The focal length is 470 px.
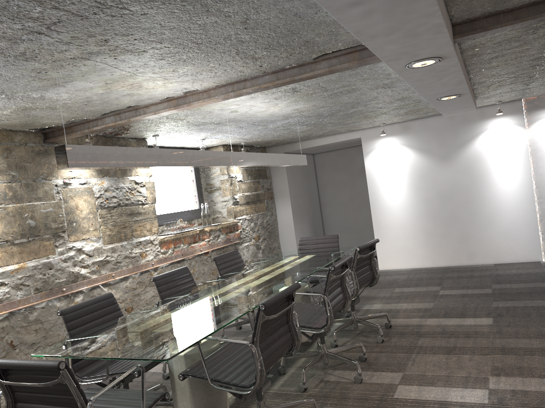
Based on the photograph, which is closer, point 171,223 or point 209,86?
point 209,86

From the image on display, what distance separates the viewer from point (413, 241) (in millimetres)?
6905

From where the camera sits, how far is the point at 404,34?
2.17 m

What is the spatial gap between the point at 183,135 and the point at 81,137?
4.01 ft

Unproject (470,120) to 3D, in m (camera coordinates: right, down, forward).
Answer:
(2.70, -1.15, 6.45)

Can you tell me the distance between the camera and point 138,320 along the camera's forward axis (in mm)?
2913

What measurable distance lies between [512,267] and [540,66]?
3201mm

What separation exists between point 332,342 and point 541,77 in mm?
2738

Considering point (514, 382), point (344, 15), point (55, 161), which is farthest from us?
point (55, 161)

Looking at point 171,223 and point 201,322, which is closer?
point 201,322

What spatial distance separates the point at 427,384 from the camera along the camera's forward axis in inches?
121

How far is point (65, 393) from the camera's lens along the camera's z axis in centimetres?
195

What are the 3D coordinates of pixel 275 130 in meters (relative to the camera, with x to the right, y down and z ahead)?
(0.04, -0.92, 5.92)

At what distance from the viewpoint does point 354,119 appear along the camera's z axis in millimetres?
5905

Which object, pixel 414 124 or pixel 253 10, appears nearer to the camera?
pixel 253 10

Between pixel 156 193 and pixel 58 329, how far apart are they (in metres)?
2.26

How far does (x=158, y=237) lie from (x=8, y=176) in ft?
5.83

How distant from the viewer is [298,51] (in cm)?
267

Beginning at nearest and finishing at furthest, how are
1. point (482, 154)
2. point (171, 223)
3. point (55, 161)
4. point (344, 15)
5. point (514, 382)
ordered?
point (344, 15) → point (514, 382) → point (55, 161) → point (171, 223) → point (482, 154)

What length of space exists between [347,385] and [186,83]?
229 centimetres

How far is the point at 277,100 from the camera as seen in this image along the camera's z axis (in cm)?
400

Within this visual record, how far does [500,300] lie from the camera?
15.5ft

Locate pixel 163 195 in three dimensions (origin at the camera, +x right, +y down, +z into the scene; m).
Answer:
(-1.35, -0.10, 5.87)
